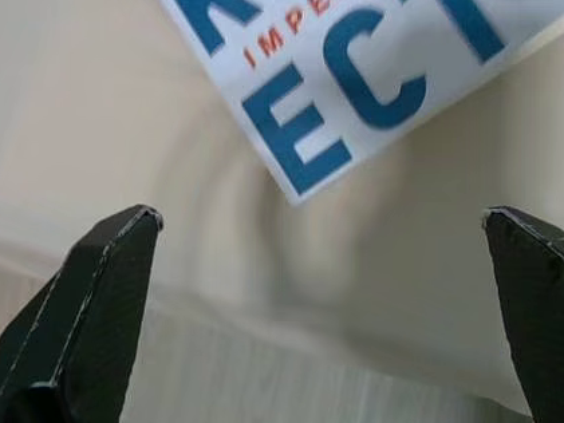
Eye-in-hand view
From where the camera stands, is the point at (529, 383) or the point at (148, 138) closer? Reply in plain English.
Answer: Comparing the point at (529, 383) with the point at (148, 138), the nearer to the camera is the point at (529, 383).
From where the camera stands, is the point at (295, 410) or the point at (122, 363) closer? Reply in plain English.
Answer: Comparing the point at (295, 410) with the point at (122, 363), the nearer to the camera is the point at (122, 363).
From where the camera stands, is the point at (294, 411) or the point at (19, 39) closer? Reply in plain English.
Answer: Comparing the point at (294, 411) with the point at (19, 39), the nearer to the camera is the point at (19, 39).
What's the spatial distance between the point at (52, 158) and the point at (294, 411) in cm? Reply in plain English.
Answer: The distance from the point at (52, 158) to the point at (294, 411) is 58 cm.
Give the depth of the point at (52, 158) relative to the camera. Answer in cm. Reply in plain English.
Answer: Along the camera's viewing axis, the point at (52, 158) is 24 cm out.
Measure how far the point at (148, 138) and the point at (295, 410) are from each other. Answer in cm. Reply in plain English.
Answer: Straight-line distance, the point at (148, 138) to the point at (295, 410): 58 cm.
